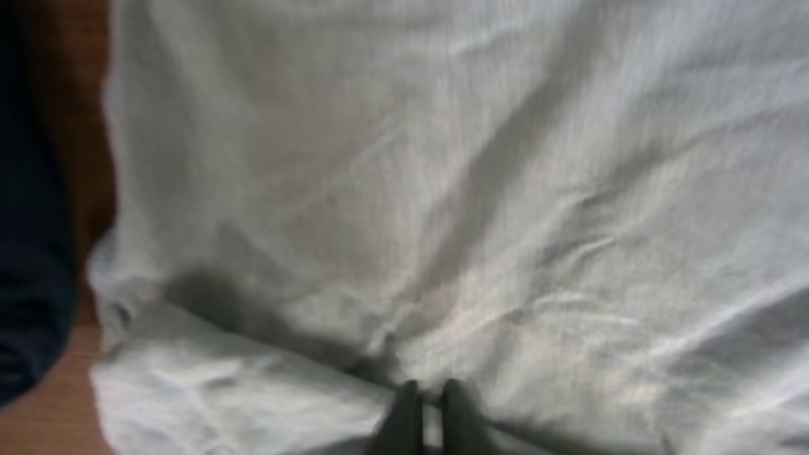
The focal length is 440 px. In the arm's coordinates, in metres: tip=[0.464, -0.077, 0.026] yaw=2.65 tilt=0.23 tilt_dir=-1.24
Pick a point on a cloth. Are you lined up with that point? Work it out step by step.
Cloth: at (519, 196)
Going straight down, the gripper lands at: (452, 339)
Offset right in the picture ≈ 0.015 m
Offset up in the picture ≈ 0.040 m
Picture right, in the arm's axes = (cos(yaw), sin(yaw)) = (cos(2.65), sin(2.65)) = (-0.882, 0.472)
Picture up, in the arm's axes = (-sin(yaw), cos(yaw)) = (-0.472, -0.882)
Move = offset right × picture right + offset up × picture up = 0.015 × (-0.882, 0.472) + 0.040 × (-0.472, -0.882) = (-0.032, -0.028) m
Goal = tip + move = (0.464, -0.077) + (-0.032, -0.028) = (0.432, -0.105) m
Distance to move = √((-0.032)² + (-0.028)²) = 0.043 m
Lined up (within 0.02 m)? 0.043 ≥ 0.02, so no
